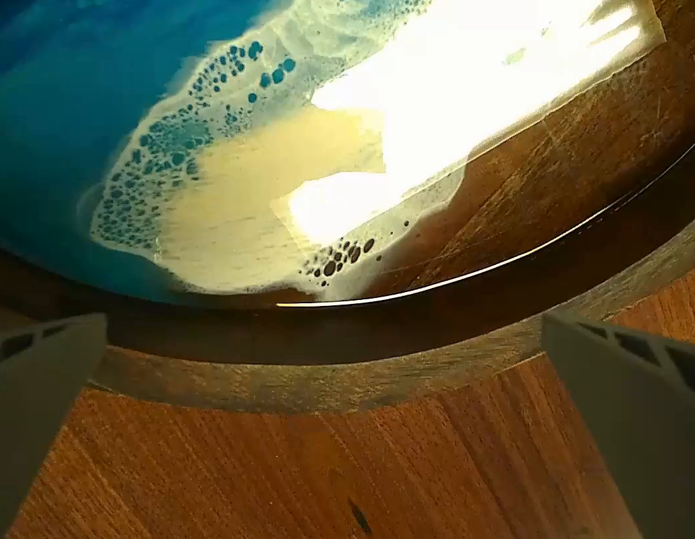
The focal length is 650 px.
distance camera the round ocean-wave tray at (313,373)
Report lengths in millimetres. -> Approx. 193 mm
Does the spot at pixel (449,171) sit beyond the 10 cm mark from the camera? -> Yes
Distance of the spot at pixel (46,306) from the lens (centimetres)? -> Approx. 18.6 cm
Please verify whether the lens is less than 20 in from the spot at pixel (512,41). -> Yes
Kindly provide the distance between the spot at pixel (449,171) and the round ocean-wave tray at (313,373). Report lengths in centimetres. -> Approx. 8.0 cm
